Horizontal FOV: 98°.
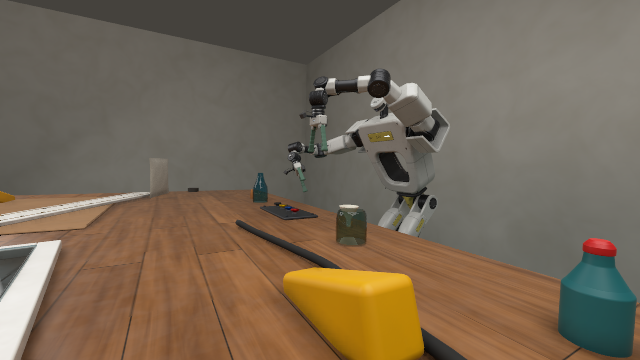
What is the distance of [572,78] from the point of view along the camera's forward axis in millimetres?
1875

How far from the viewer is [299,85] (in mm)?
5313

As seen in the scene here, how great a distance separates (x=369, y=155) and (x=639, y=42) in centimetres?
166.4

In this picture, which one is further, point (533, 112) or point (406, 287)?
point (533, 112)

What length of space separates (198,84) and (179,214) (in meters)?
3.593

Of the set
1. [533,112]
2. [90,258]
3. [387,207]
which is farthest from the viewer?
[387,207]

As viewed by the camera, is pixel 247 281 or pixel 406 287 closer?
pixel 406 287

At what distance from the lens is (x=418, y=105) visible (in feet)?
4.299

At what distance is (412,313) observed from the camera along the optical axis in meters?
0.399

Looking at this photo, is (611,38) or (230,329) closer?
(230,329)

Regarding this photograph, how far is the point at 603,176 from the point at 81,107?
5500 millimetres

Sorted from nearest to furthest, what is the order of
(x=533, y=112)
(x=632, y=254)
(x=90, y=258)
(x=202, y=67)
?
(x=90, y=258), (x=632, y=254), (x=533, y=112), (x=202, y=67)

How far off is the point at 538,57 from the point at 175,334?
106.08 inches

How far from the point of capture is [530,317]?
0.535 meters

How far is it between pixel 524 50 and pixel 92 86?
499.4 centimetres

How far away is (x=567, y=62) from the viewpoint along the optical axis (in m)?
1.898

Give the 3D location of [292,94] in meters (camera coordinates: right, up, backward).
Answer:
(-0.520, 1.617, -5.253)

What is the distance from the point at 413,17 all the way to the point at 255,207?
2.743 metres

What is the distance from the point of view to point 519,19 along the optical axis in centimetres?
215.1

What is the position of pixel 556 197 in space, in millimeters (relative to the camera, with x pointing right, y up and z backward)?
(1666, -123, -1957)

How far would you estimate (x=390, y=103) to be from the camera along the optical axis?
1.342 m

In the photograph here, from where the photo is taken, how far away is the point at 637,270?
5.329 feet

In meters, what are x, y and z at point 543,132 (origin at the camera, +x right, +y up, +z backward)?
(1.626, 0.346, -2.021)
